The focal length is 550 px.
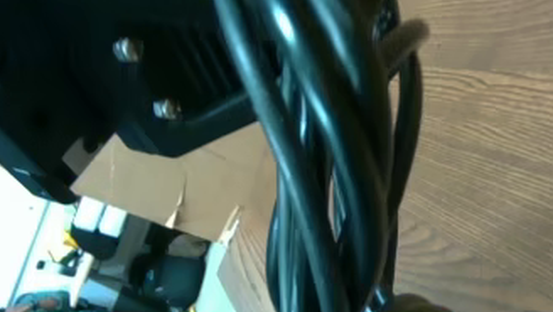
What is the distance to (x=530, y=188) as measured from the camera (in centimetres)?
41.4

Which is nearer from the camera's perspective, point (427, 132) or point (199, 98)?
point (199, 98)

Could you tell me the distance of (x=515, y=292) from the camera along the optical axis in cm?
38.6

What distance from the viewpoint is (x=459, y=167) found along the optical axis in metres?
0.499

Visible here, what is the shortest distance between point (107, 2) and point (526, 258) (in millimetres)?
361

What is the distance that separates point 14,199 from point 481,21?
3802 mm

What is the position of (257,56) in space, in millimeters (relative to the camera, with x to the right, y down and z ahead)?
(-2, -14, 80)

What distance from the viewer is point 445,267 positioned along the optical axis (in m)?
0.464

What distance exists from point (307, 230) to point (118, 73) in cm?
8.7

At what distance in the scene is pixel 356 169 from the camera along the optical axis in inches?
2.93

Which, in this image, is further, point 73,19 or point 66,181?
point 66,181

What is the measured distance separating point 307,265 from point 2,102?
0.095 m

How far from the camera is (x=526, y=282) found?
381 millimetres

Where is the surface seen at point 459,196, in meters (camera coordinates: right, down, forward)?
(0.167, 0.037, 0.484)

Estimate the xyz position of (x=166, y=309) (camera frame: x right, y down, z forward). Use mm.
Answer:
(-786, 1110, 3948)

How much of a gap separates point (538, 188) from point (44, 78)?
37.2cm

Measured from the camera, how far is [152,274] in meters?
3.932

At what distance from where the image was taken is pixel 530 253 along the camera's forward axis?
389 millimetres

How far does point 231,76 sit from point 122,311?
4.037 meters

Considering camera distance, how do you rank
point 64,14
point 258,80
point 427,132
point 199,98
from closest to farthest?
point 258,80 → point 64,14 → point 199,98 → point 427,132

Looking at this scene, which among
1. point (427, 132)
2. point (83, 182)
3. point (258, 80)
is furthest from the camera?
point (83, 182)

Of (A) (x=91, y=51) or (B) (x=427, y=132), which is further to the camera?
(B) (x=427, y=132)

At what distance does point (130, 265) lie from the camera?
391.1 centimetres
